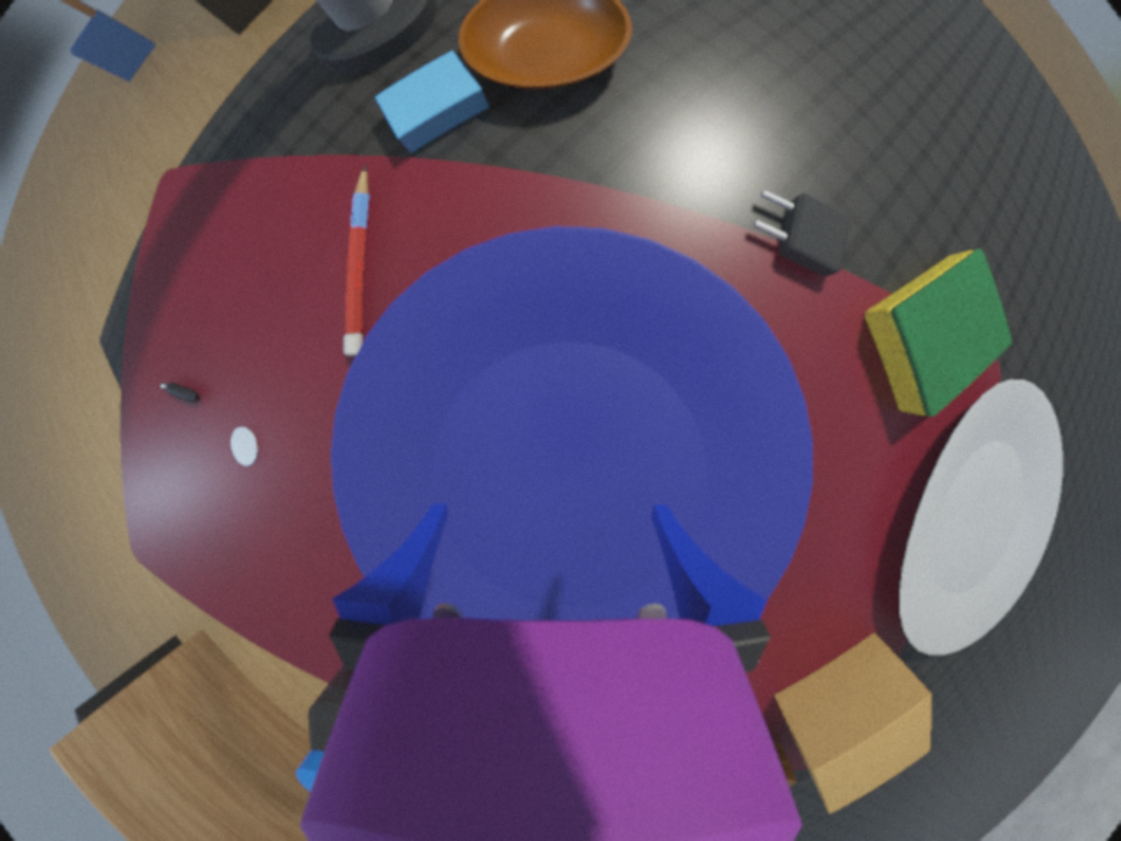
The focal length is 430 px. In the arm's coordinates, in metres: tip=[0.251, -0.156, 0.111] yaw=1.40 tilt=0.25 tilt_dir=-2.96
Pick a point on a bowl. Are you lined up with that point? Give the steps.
Bowl: pixel (543, 41)
Going straight down, the gripper lands at: (565, 449)
Error right in the image: about -0.016 m
Error up in the image: about 0.240 m
Image right, in the arm's axes = (cos(yaw), sin(yaw)) = (cos(1.40), sin(1.40)) = (0.170, 0.985)
Image up, in the arm's axes = (-sin(yaw), cos(yaw)) = (-0.985, 0.170)
Move = error right * image right + error up * image up = -0.016 * (0.170, 0.985) + 0.240 * (-0.985, 0.170) = (-0.239, 0.025) m
New position = tip + move = (0.251, -0.156) + (-0.239, 0.025) = (0.012, -0.131) m
Distance to move = sqrt((-0.239)^2 + 0.025^2) = 0.240 m
Lined up (within 0.02 m)? 0.240 >= 0.02, so no
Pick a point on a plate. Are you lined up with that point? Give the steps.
Plate: pixel (571, 428)
Going straight down, the gripper lands at: (565, 449)
Error right in the image: about 0.003 m
Error up in the image: about 0.011 m
Image right, in the arm's axes = (cos(yaw), sin(yaw)) = (cos(1.40), sin(1.40)) = (0.170, 0.985)
Image up, in the arm's axes = (-sin(yaw), cos(yaw)) = (-0.985, 0.170)
Move = error right * image right + error up * image up = 0.003 * (0.170, 0.985) + 0.011 * (-0.985, 0.170) = (-0.010, 0.005) m
New position = tip + move = (0.251, -0.156) + (-0.010, 0.005) = (0.241, -0.151) m
Distance to move = sqrt((-0.010)^2 + 0.005^2) = 0.011 m
Lined up (within 0.02 m)? 0.011 < 0.02, so yes
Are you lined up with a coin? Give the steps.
Coin: pixel (244, 445)
Going straight down, the gripper lands at: (565, 449)
Error right in the image: about -0.213 m
Error up in the image: about -0.007 m
Image right, in the arm's axes = (cos(yaw), sin(yaw)) = (cos(1.40), sin(1.40)) = (0.170, 0.985)
Image up, in the arm's axes = (-sin(yaw), cos(yaw)) = (-0.985, 0.170)
Move = error right * image right + error up * image up = -0.213 * (0.170, 0.985) + (-0.007) * (-0.985, 0.170) = (-0.029, -0.211) m
New position = tip + move = (0.251, -0.156) + (-0.029, -0.211) = (0.222, -0.367) m
Distance to move = sqrt((-0.029)^2 + (-0.211)^2) = 0.213 m
Lined up (within 0.02 m)? 0.213 >= 0.02, so no
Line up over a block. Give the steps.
Block: pixel (431, 100)
Going straight down, the gripper lands at: (565, 449)
Error right in the image: about -0.074 m
Error up in the image: about 0.187 m
Image right, in the arm's axes = (cos(yaw), sin(yaw)) = (cos(1.40), sin(1.40)) = (0.170, 0.985)
Image up, in the arm's axes = (-sin(yaw), cos(yaw)) = (-0.985, 0.170)
Move = error right * image right + error up * image up = -0.074 * (0.170, 0.985) + 0.187 * (-0.985, 0.170) = (-0.197, -0.041) m
New position = tip + move = (0.251, -0.156) + (-0.197, -0.041) = (0.054, -0.197) m
Distance to move = sqrt((-0.197)^2 + (-0.041)^2) = 0.201 m
Lined up to begin with (within 0.02 m)? 0.201 >= 0.02, so no
